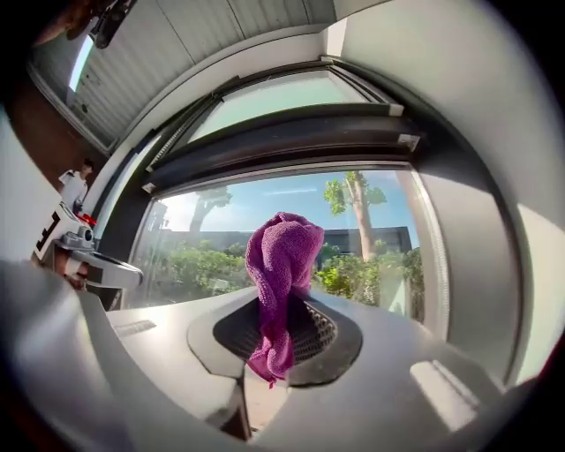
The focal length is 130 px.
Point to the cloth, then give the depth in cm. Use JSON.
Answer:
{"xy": [281, 265], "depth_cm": 9.6}

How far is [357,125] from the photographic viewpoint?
21.2cm

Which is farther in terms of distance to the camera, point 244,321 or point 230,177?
point 230,177

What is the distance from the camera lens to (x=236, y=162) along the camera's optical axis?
12.75 inches

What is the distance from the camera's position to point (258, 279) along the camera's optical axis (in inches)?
3.70

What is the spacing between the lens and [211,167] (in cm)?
33.8

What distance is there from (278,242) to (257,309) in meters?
0.051

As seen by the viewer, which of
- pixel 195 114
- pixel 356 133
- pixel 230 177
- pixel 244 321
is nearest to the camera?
pixel 244 321

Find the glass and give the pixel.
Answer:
(353, 229)

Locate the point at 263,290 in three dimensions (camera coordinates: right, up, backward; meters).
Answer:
(-0.012, -0.048, -0.088)

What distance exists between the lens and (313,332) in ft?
0.229

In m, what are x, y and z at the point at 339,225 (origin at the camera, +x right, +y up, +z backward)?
(0.132, -0.005, -0.284)

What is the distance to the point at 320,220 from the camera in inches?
11.63

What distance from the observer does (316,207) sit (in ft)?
0.994

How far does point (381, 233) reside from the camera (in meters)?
0.256

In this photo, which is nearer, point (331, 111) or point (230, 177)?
point (331, 111)

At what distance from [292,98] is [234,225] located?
1.996ft

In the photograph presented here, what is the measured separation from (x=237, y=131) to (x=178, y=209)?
335 millimetres

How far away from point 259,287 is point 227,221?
295 millimetres
